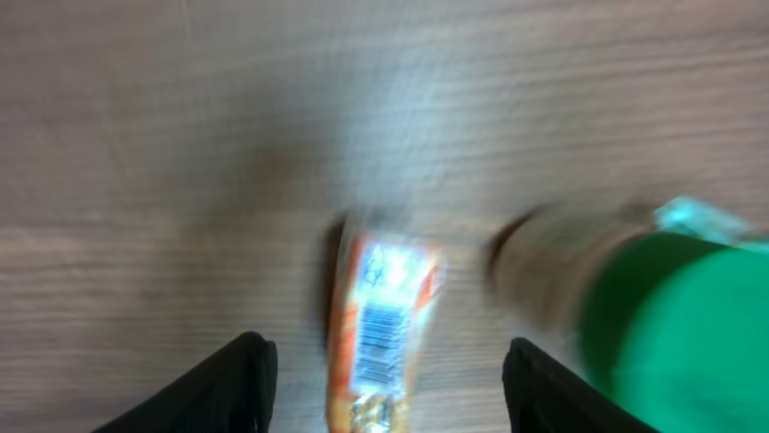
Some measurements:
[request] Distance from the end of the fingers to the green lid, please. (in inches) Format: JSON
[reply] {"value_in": 3.0}
